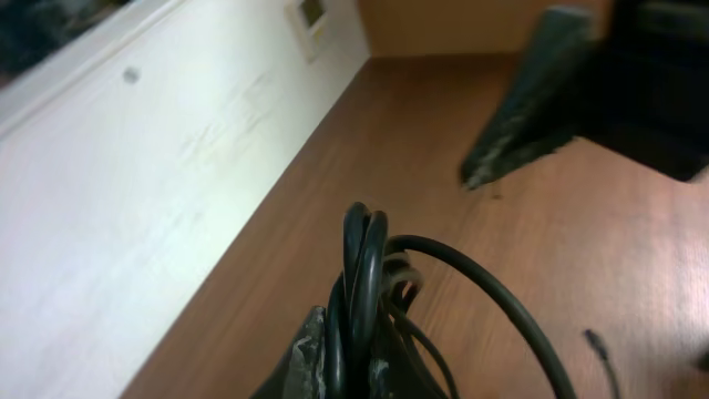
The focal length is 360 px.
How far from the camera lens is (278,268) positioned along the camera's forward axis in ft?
2.052

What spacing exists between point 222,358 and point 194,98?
41.7 centimetres

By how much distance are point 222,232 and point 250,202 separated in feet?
0.275

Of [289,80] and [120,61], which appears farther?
[289,80]

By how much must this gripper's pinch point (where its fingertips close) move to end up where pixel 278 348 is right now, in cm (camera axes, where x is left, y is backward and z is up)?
(11.2, -43.4, -18.5)

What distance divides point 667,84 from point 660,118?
0.013 m

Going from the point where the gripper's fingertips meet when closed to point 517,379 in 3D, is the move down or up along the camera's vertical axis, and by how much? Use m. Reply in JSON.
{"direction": "down", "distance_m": 0.173}

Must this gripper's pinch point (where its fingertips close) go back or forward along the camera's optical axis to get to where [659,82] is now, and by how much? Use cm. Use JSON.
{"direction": "forward", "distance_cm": 5.0}

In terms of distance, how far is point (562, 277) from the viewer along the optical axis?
0.467 metres

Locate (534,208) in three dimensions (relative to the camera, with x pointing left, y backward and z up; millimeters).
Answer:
(-272, -543, -14)

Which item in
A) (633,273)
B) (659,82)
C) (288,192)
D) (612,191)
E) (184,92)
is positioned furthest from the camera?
(288,192)

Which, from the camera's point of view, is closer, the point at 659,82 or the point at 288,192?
the point at 659,82

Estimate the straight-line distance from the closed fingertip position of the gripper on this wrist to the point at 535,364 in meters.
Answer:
0.414

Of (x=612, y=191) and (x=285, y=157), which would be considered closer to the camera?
(x=612, y=191)

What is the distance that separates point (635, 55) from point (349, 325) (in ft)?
0.537

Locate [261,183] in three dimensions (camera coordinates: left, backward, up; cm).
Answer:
(19.3, -74.3, 3.4)

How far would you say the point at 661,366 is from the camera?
378 millimetres

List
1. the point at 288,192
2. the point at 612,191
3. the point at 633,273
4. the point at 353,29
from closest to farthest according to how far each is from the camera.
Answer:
the point at 633,273 < the point at 612,191 < the point at 288,192 < the point at 353,29

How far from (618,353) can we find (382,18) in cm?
84.0

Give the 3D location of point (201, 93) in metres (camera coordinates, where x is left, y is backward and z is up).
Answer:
(0.257, -0.596, 0.177)

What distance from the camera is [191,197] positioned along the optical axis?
611mm

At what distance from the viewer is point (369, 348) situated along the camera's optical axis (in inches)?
3.11

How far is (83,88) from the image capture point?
1.506 feet

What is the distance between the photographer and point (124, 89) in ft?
1.632

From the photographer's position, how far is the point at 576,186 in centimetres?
54.5

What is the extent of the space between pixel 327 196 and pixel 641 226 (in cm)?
49.4

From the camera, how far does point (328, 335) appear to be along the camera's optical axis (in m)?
0.077
